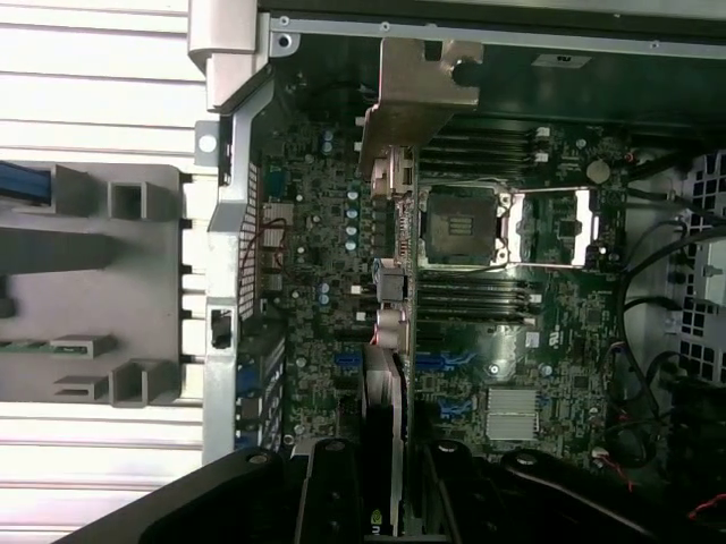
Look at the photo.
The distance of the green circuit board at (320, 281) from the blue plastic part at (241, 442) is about 15.1 centimeters.
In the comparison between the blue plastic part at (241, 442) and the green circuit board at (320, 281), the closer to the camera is the blue plastic part.
